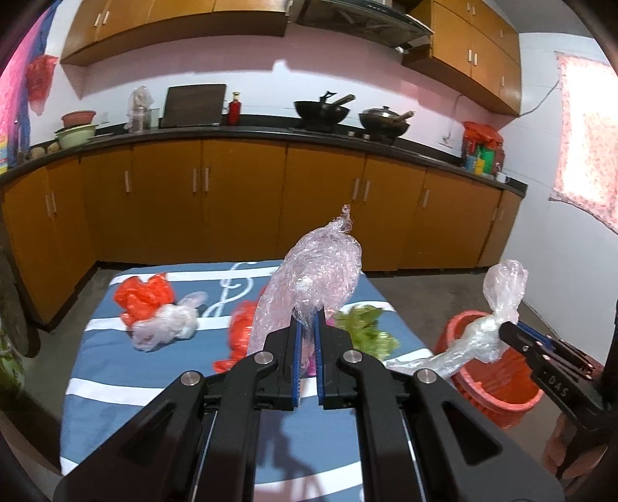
### Give the pixel coordinates of a white bag. Write "missing" for anything that's not in the picture.
(166,326)

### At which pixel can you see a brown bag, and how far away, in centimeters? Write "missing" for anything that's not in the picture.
missing

### What's the depth of the orange bag at (143,295) in this frame? Use centimeters. Round it. Write "missing" for anything that's not in the picture.
26 centimeters

### Find the depth of the surface at (452,126). Use centimeters. Round it.
152 centimeters

### how far apart the surface at (272,443) and the surface at (326,336)
Use centimeters. Round it.
20 centimeters

